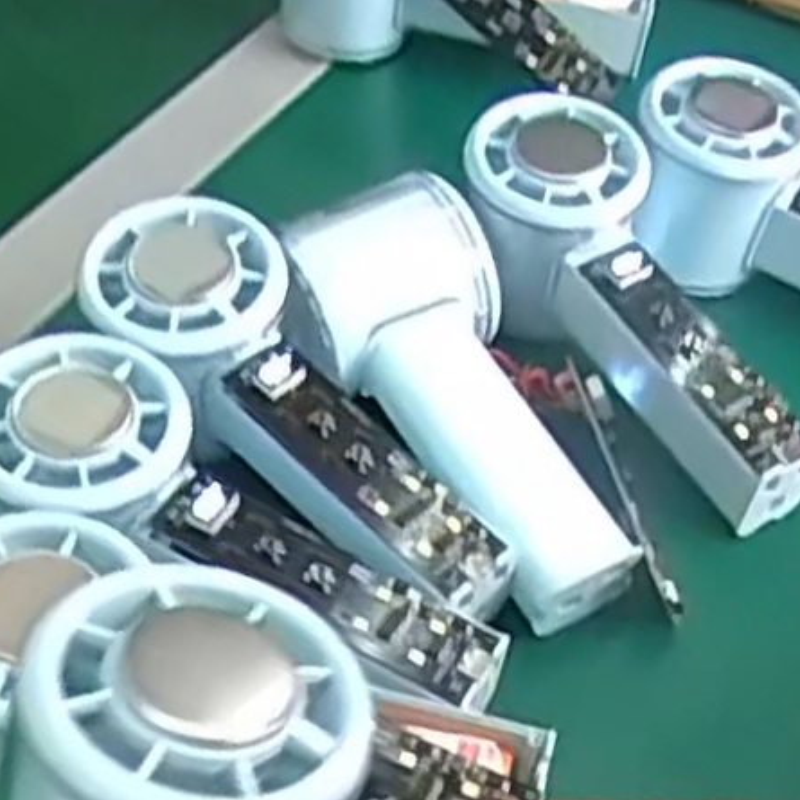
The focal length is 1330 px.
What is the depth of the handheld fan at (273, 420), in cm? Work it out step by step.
Opposite edges: (119, 212), (492, 620)
Real size ≈ 15.7 cm
Size in the image = √((492 - 119)² + (620 - 212)²) = 553 px
Depth = focal length · real size / size in the image = 1330 · 15.7 / 553 = 37.8 cm
